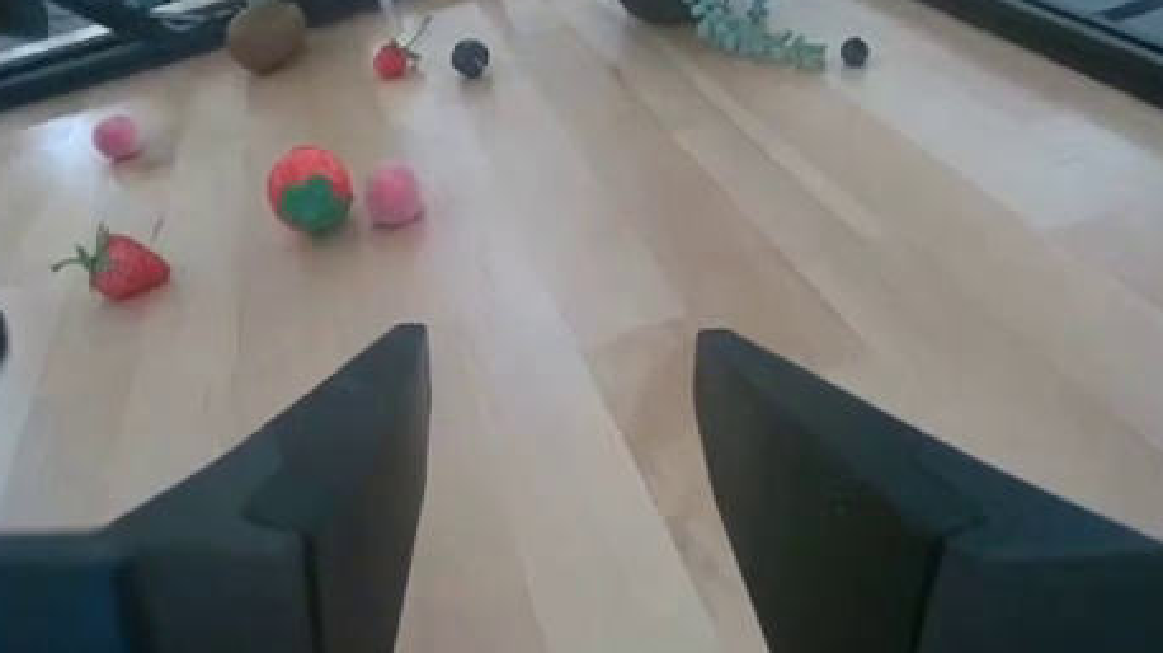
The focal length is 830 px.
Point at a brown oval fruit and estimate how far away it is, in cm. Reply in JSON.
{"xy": [267, 34], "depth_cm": 60.9}
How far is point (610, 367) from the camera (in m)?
0.301
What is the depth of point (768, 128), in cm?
41.2
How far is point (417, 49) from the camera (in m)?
0.590
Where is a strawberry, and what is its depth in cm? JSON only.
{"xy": [125, 268], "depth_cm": 40.2}
